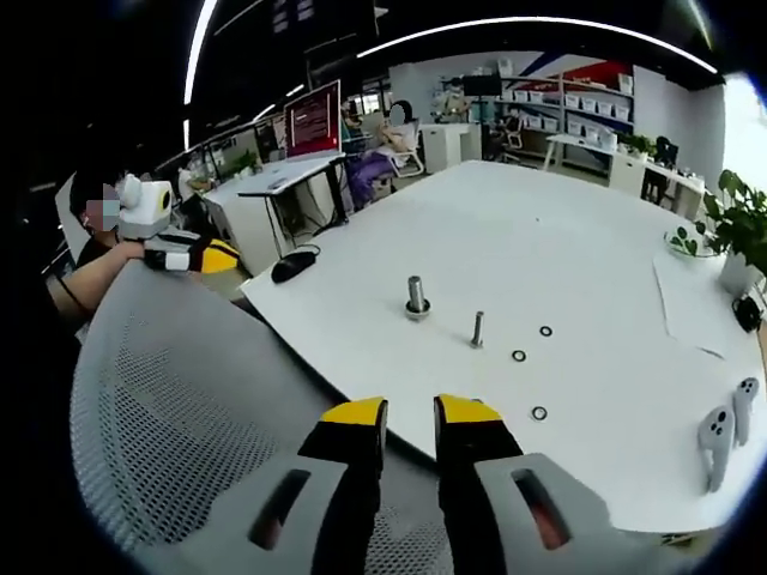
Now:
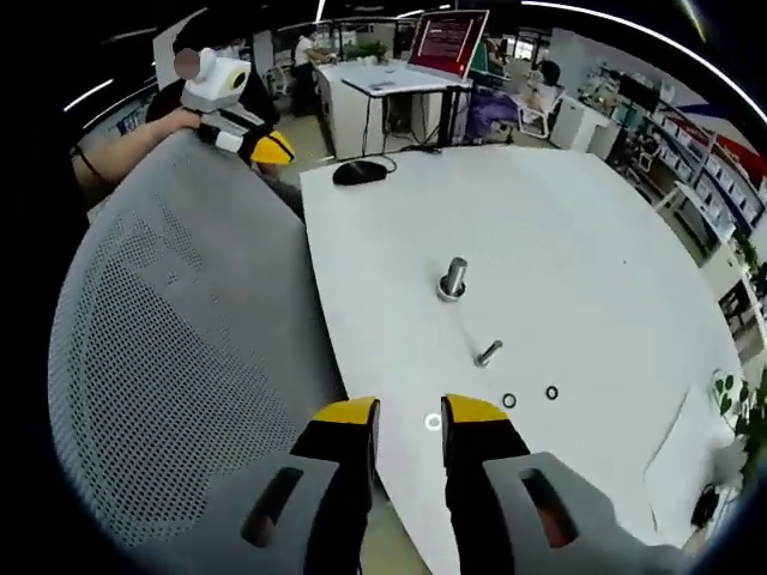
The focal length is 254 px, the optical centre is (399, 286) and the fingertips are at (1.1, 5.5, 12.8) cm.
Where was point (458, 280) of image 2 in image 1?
[420, 298]
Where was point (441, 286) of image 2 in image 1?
[409, 310]
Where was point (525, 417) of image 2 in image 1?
[538, 366]
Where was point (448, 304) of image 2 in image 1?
[422, 320]
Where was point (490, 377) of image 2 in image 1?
[491, 349]
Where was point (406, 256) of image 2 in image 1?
[368, 305]
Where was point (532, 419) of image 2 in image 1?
[546, 363]
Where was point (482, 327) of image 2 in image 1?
[461, 320]
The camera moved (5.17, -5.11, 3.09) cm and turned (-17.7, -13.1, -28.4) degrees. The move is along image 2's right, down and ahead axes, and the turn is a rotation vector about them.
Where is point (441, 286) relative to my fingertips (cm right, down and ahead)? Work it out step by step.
Same point in image 1: (409, 310)
Lens distortion: small
Corrected for the turn = (409, 310) rotated by (17.7, 13.1, 28.4) degrees = (474, 250)
Disparity in y = 250 - 286 = -36 px
Pixels from centre = 250 - 286 = -36 px
Depth = (focal length · move down - pixels from centre · move ahead) / disparity = (254 · (-5.11) - (-36) · 3.09) / (-36) = (-1297.94 - (-111.24)) / (-36) = -1186.7 / (-36) = 33.0 cm
Right of the camera ≈ 5.6 cm
Down from the camera ≈ 0.1 cm
Offset = (right, down, depth) - fingertips = (5.6, 0.1, 33.0) - (1.1, 5.5, 12.8) = (4.5, -5.4, 20.2) cm
Between the fingers? no
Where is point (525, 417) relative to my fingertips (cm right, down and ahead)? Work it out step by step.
Same point in image 1: (538, 366)
Lens distortion: too large to triangulate
Depth ≈ 24.5 cm
Right of the camera ≈ 15.0 cm
Down from the camera ≈ 15.6 cm
Offset = (right, down, depth) - fingertips = (15.0, 15.6, 24.5) - (1.1, 5.5, 12.8) = (13.9, 10.1, 11.7) cm
Between the fingers? no
